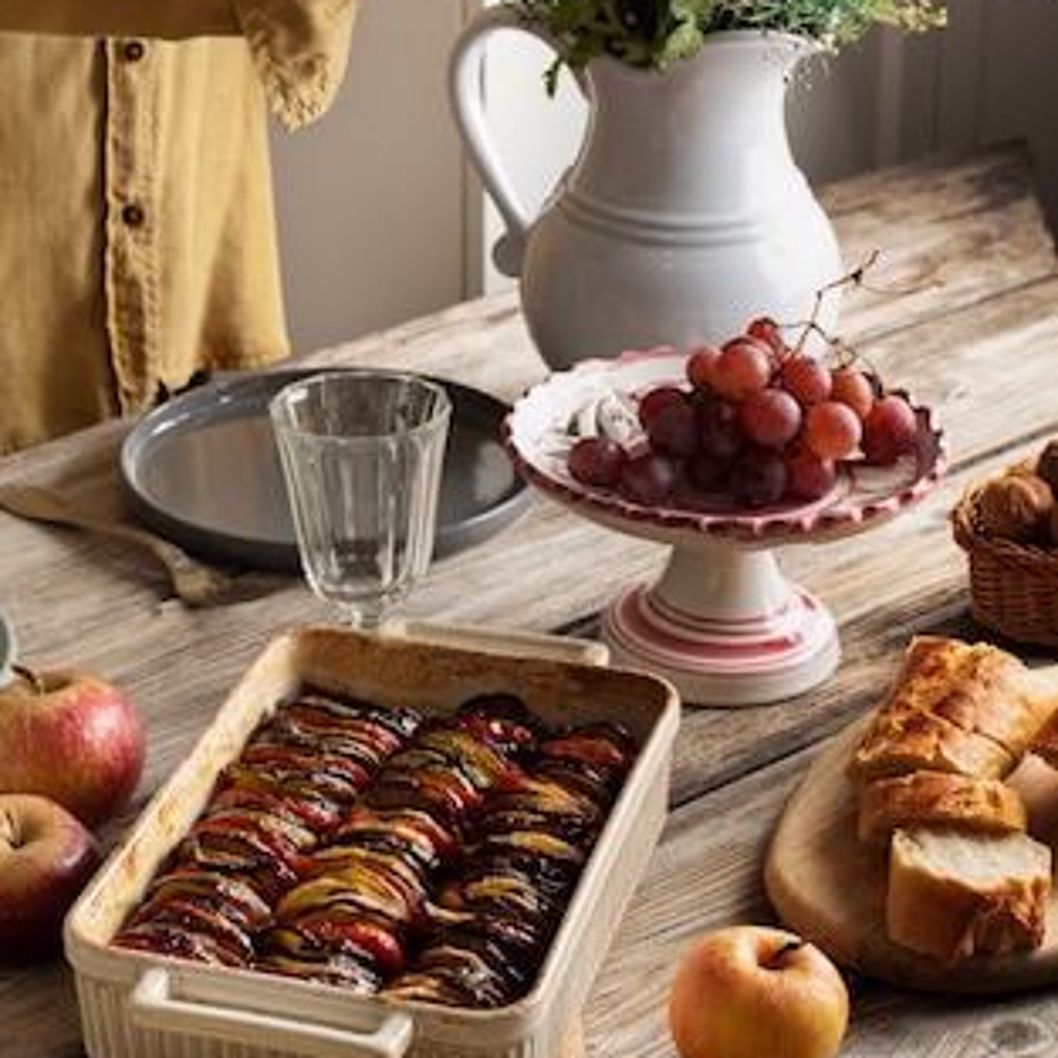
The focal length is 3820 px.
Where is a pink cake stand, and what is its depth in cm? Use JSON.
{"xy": [711, 545], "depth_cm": 179.7}
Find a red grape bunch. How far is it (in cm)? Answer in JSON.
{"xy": [752, 427], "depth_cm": 177.1}
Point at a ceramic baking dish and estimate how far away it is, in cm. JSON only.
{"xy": [343, 1022], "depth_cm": 144.2}
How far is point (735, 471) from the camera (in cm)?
179.0
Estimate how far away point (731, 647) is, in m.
1.815
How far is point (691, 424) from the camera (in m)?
1.789
